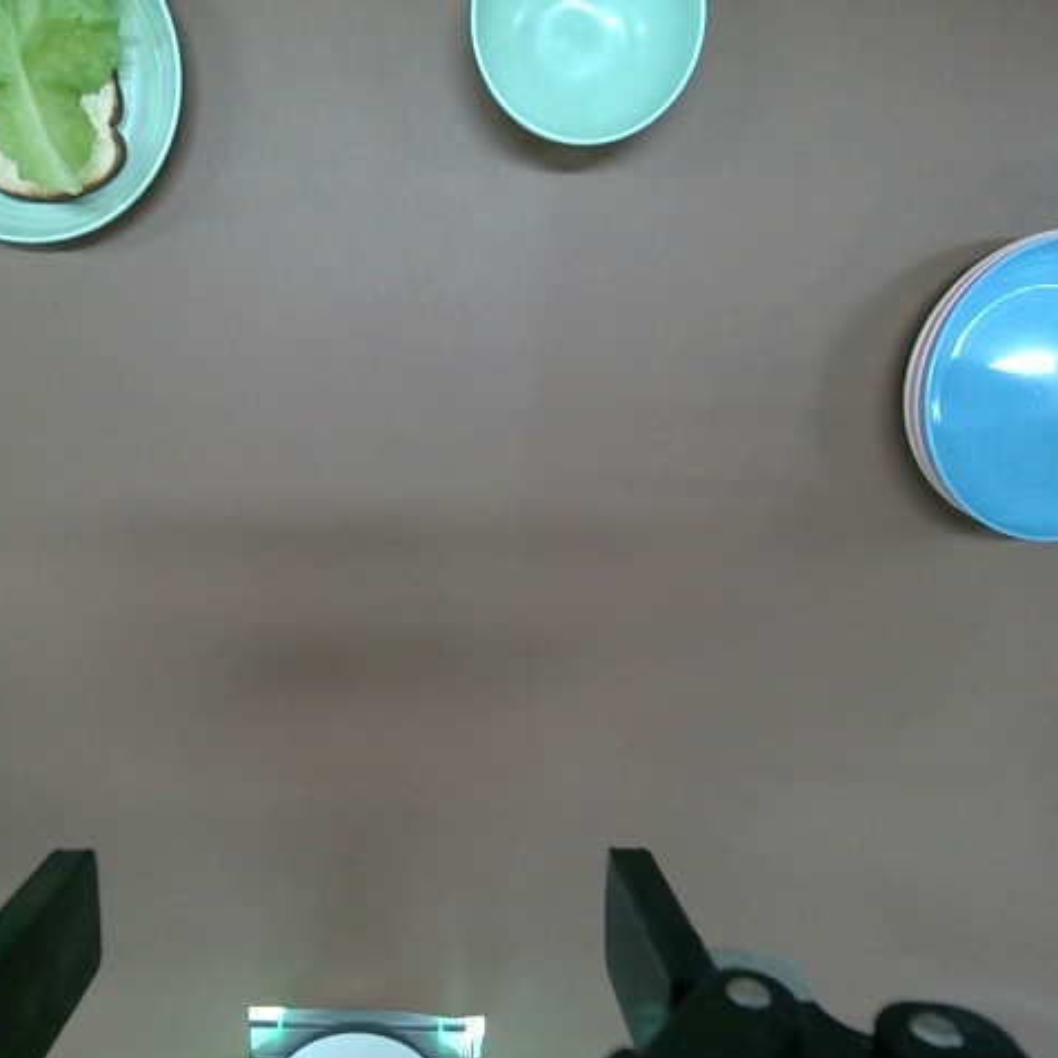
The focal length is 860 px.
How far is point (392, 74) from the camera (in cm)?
54.0
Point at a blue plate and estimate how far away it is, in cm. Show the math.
Location: (1016, 390)
Endpoints: (1015, 245), (1015, 536)
Span in the image = 536 − 245 = 291 px
True span ≈ 19.3 cm
Depth = focal length × true span / span in the image = 860 × 19.3 / 291 = 57.0 cm
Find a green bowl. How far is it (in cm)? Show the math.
Location: (583, 72)
Endpoints: (481, 73), (692, 73)
Span in the image = 692 − 481 = 211 px
True span ≈ 12.3 cm
Depth = focal length × true span / span in the image = 860 × 12.3 / 211 = 50.1 cm
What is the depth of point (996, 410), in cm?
58.6
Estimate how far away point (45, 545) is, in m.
0.607
